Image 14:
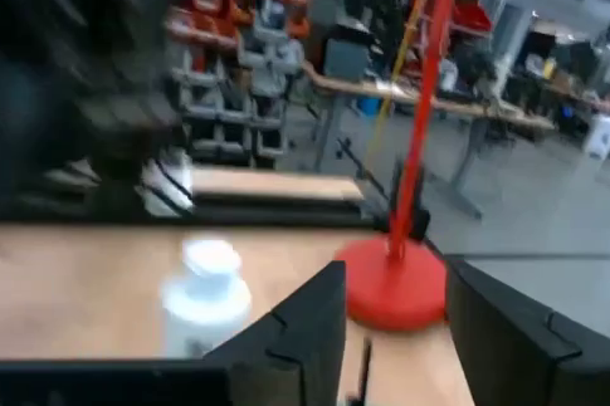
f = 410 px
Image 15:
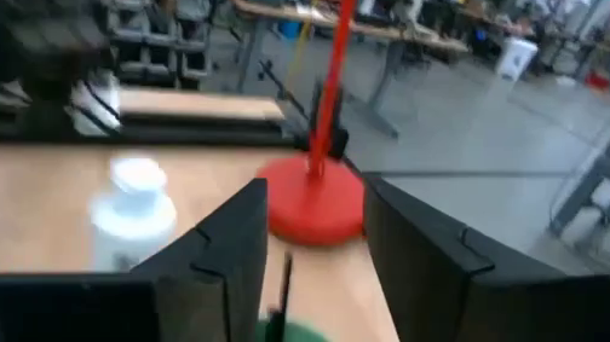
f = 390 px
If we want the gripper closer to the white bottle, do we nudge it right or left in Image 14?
left
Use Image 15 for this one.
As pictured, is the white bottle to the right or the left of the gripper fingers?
left
